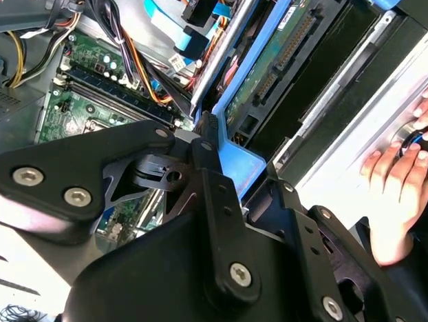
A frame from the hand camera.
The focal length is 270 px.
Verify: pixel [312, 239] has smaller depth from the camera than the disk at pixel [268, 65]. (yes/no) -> yes
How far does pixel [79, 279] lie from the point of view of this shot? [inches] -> about 2.1 inches
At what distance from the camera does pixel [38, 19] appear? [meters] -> about 0.226 meters
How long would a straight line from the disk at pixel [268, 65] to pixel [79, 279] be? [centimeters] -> about 11.6 centimeters
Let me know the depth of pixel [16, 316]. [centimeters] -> about 177.1 centimeters
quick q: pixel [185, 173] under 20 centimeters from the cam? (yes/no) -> yes
